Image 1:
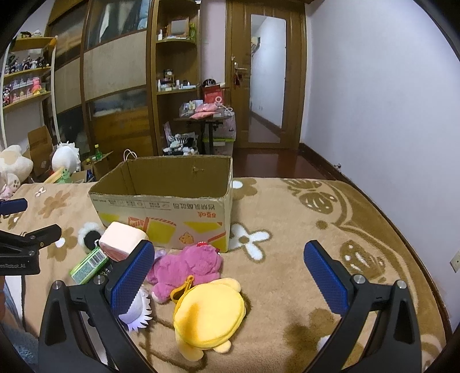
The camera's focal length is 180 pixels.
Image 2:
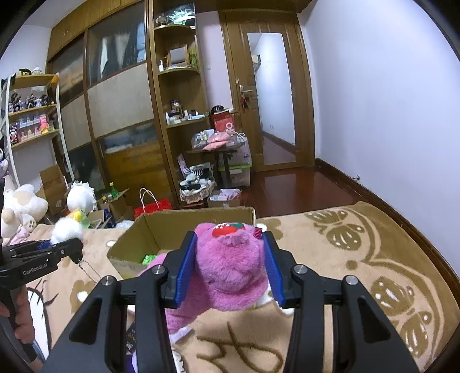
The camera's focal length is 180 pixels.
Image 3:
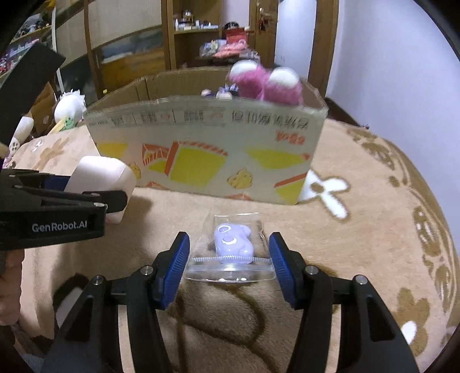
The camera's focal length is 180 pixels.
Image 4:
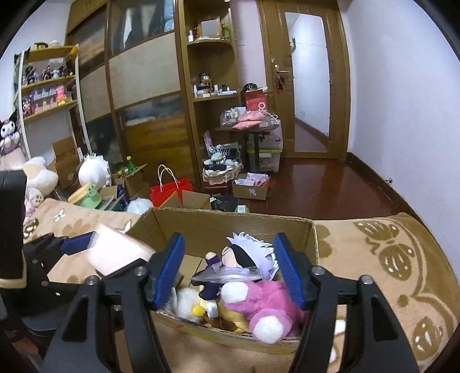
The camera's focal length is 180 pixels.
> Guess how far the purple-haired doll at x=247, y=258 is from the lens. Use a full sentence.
The purple-haired doll at x=247, y=258 has a depth from the camera of 19.8 centimetres.
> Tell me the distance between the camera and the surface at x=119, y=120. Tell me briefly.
The camera depth at the surface at x=119, y=120 is 123.2 centimetres.
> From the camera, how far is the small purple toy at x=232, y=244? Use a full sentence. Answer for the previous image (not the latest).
The camera's distance to the small purple toy at x=232, y=244 comes out to 12.7 centimetres.
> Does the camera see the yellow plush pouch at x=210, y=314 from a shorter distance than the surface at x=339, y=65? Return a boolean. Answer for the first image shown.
True
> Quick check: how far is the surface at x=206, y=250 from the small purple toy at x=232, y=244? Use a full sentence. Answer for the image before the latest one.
Between the surface at x=206, y=250 and the small purple toy at x=232, y=244, the distance is 3.9 centimetres.
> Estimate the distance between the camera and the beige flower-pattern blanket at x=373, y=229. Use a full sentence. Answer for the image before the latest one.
The depth of the beige flower-pattern blanket at x=373, y=229 is 15.2 centimetres.
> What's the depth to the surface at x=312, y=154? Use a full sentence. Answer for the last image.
The camera is separated from the surface at x=312, y=154 by 178.8 centimetres.
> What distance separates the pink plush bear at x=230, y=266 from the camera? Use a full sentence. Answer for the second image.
Seen from the camera, the pink plush bear at x=230, y=266 lies at a depth of 9.2 centimetres.
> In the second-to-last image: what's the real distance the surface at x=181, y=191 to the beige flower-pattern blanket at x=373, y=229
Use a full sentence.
The estimated distance from the beige flower-pattern blanket at x=373, y=229 to the surface at x=181, y=191 is 23.4 centimetres.
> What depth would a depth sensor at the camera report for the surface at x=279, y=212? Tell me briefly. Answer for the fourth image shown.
The surface at x=279, y=212 is at a depth of 111.2 centimetres.
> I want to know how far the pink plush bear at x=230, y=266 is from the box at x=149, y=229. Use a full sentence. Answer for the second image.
The distance of the pink plush bear at x=230, y=266 from the box at x=149, y=229 is about 33.6 centimetres.
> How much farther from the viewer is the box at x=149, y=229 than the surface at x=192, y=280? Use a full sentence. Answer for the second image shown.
The offset in depth of the box at x=149, y=229 relative to the surface at x=192, y=280 is 27.6 centimetres.
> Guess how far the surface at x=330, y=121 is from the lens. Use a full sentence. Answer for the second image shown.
As far as I can tell, the surface at x=330, y=121 is 152.9 centimetres from the camera.
